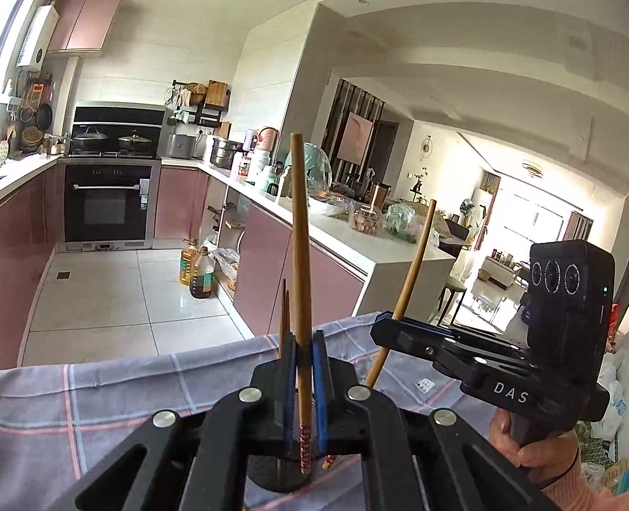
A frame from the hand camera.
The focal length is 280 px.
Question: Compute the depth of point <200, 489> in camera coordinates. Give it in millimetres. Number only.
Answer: 40

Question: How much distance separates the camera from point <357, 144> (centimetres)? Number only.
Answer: 367.3

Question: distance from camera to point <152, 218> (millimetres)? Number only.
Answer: 2046

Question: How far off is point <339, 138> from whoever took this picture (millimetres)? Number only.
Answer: 3520

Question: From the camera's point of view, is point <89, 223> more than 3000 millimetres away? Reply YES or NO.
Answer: NO.

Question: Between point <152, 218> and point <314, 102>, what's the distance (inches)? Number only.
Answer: 62.3

